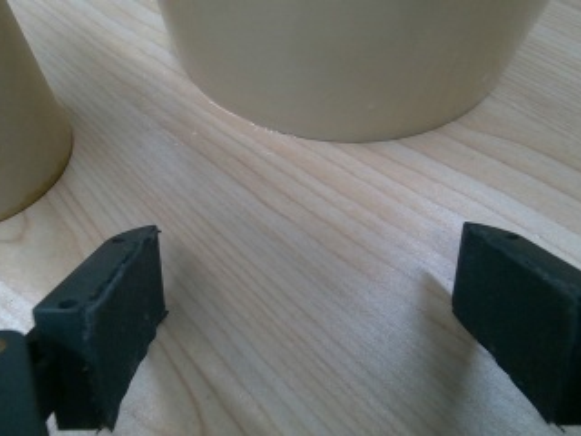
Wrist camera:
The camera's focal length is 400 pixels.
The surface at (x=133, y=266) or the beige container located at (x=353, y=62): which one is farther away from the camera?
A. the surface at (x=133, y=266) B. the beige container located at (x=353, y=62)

B.

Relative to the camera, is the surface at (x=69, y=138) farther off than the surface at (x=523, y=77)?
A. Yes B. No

B.

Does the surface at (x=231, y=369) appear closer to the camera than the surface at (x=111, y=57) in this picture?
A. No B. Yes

B.

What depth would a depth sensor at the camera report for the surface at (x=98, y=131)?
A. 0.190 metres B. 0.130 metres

B.

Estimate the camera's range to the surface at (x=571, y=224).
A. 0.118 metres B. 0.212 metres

A.

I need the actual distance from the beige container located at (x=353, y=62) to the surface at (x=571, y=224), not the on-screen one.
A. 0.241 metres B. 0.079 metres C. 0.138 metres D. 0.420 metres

B.

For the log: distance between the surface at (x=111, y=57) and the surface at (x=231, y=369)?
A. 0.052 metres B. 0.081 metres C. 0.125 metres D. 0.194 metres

C.

